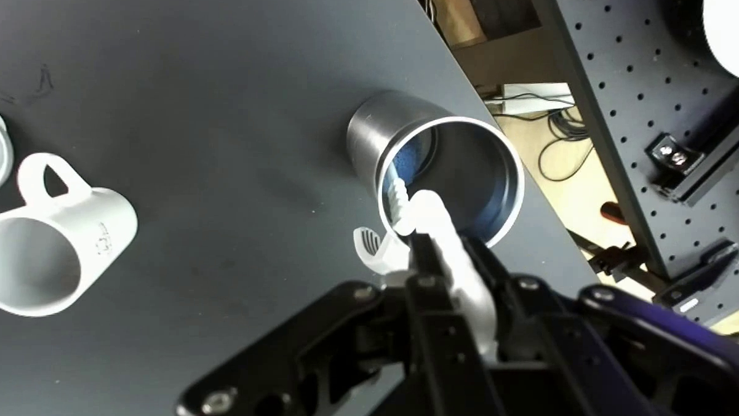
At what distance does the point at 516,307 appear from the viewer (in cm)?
11.5

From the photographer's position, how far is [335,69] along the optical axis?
17.65 inches

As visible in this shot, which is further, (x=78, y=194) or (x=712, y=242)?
(x=712, y=242)

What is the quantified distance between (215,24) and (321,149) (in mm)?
152

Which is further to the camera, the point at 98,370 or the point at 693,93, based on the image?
the point at 98,370

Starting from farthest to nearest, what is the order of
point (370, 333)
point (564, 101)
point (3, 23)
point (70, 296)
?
1. point (564, 101)
2. point (3, 23)
3. point (70, 296)
4. point (370, 333)

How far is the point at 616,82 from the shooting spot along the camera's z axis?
434mm

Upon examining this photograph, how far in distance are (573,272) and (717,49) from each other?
26.3cm

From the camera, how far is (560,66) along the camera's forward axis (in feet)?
1.50

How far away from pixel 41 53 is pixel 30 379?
1.167 ft

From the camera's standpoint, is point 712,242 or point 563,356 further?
point 712,242

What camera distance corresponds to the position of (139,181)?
0.46 m

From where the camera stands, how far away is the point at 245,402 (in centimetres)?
8.2

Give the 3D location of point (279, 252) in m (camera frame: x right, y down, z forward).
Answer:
(-0.099, 0.048, 0.493)

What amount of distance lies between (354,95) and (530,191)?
0.729 feet

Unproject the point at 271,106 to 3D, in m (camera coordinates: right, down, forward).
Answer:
(-0.098, -0.102, 0.451)

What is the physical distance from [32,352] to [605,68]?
0.67 meters

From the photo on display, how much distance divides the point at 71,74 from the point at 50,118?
0.158ft

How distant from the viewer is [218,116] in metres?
0.45

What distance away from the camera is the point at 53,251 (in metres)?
0.40

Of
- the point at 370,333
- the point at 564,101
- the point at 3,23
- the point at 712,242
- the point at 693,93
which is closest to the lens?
the point at 370,333

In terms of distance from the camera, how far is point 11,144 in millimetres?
437

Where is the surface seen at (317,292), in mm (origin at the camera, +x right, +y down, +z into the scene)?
(-59, 96, 511)
